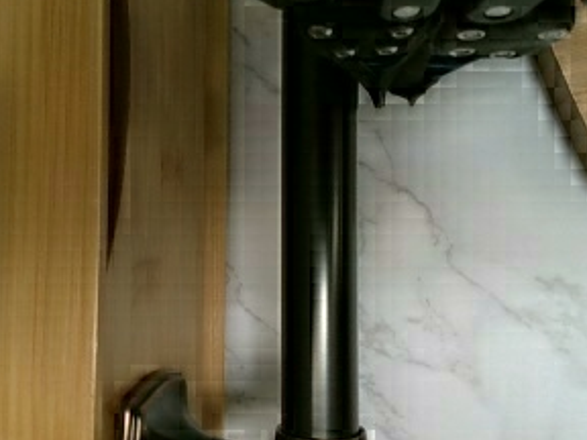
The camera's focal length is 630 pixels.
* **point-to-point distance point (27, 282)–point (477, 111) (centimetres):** 18.2
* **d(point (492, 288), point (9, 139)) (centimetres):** 18.3
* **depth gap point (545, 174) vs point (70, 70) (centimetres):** 10.7
